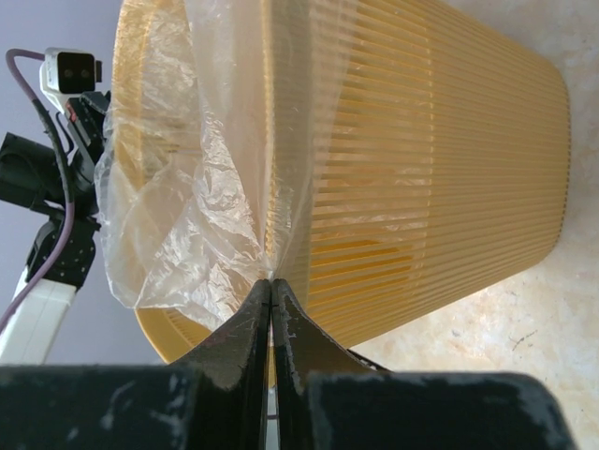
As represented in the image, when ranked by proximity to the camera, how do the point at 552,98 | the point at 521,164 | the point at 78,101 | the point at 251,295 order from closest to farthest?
1. the point at 251,295
2. the point at 521,164
3. the point at 552,98
4. the point at 78,101

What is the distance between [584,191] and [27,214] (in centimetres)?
80.4

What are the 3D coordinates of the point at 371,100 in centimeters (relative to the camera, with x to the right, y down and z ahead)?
(3.3, -5.7, 18.7)

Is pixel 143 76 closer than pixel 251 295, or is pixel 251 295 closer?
pixel 251 295

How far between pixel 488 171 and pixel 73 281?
1.417ft

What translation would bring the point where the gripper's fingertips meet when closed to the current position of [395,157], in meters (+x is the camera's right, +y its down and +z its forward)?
(0.057, -0.054, 0.052)

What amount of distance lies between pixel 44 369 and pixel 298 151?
0.398 feet

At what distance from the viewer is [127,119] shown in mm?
307

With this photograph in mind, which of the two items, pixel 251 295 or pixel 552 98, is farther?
pixel 552 98

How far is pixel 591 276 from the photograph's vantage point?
1.075ft

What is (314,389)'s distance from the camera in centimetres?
3.6

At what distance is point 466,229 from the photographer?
246mm

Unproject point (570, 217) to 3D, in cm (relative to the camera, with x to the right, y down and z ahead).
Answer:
(22.2, -0.7, 33.7)

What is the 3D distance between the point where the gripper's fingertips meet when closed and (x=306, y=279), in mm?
17

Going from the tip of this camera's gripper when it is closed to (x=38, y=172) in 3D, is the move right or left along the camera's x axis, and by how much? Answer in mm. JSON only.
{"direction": "left", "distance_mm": 265}

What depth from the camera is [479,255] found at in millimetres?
264

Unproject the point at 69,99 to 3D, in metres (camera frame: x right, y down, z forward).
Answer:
(-0.224, -0.122, 0.384)

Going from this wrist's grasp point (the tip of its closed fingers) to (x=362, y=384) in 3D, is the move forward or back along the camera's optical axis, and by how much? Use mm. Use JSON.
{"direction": "back", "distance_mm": 115}

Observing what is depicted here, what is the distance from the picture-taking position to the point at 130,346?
2.744 ft

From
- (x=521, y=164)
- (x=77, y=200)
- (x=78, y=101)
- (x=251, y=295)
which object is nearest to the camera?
(x=251, y=295)

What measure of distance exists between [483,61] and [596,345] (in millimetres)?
247

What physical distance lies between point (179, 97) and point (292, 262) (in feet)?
0.69

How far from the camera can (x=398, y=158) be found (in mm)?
201

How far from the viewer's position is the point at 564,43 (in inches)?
13.03

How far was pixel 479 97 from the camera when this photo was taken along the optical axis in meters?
0.24

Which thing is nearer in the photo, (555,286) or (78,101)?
(555,286)

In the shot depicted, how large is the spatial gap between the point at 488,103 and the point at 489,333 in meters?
0.24
